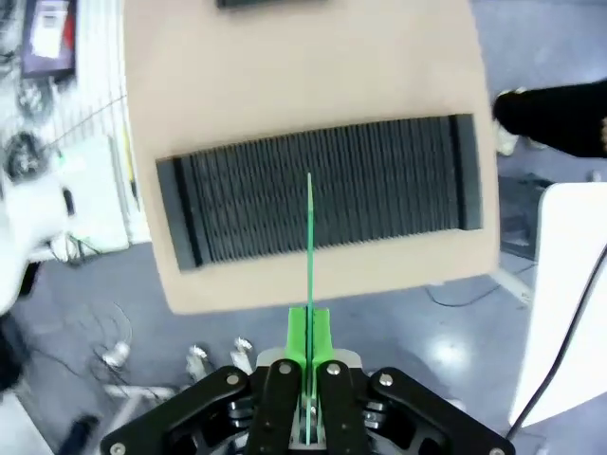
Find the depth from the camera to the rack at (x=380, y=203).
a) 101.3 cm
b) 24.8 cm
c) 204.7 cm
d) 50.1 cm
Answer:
d) 50.1 cm
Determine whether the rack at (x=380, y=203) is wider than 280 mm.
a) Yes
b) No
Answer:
b) No
